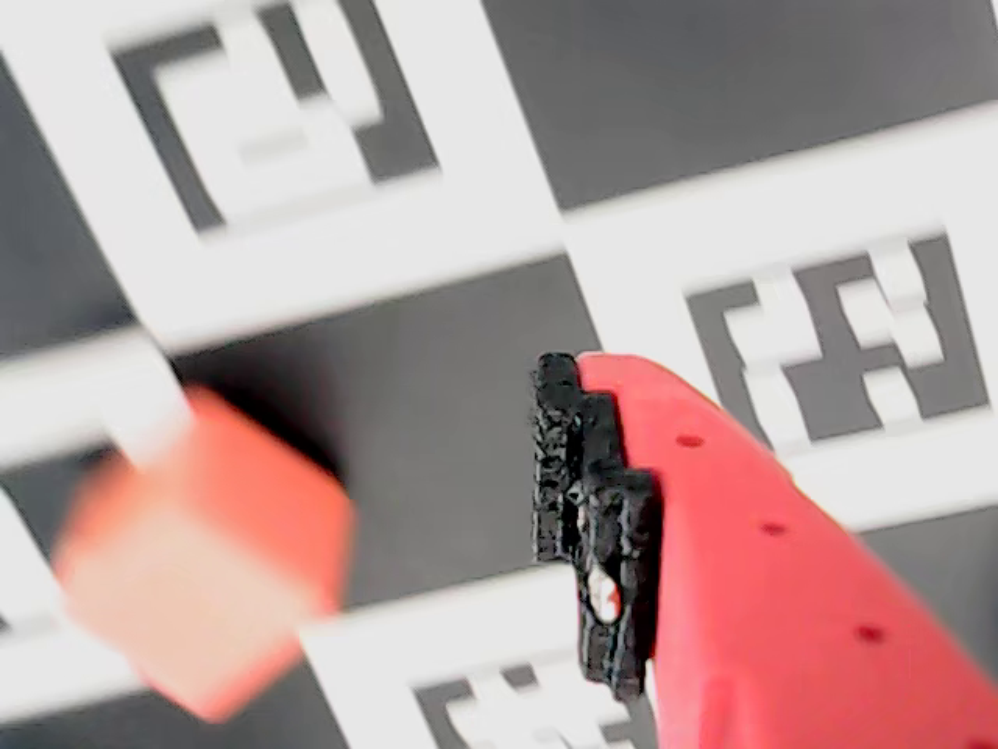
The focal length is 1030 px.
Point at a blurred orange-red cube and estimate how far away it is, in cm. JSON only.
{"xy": [201, 556], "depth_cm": 13.7}
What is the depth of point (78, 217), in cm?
14.4
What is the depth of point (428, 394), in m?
0.155
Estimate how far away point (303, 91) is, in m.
0.135
